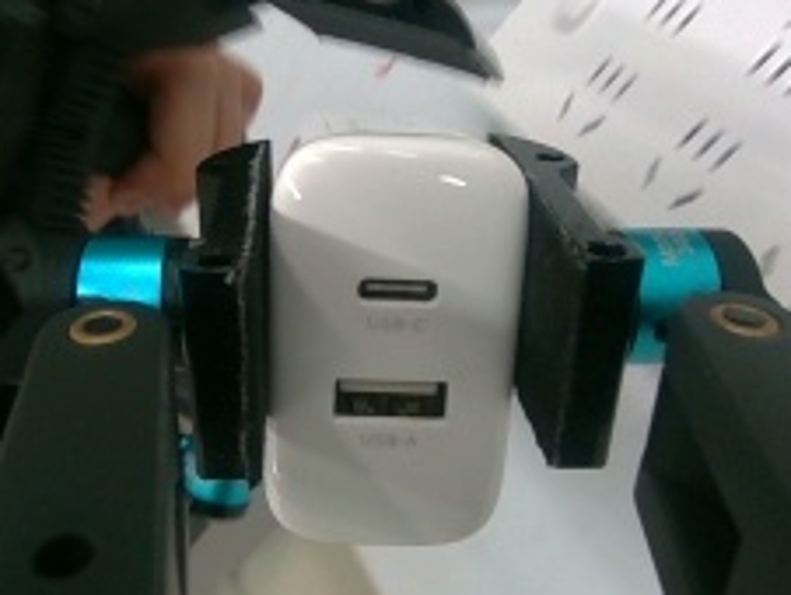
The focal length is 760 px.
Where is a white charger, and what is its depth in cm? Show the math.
Pixel: (397, 208)
Opposite edges: (394, 544), (400, 138)
Size in pixels = sqrt((400 - 394)^2 + (544 - 138)^2) = 406 px
Real size ≈ 5.4 cm
Distance = focal length * real size / size in pixels = 760 * 5.4 / 406 = 10.1 cm
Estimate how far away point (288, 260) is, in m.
0.095
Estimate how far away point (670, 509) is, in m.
0.073
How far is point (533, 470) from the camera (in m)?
0.230
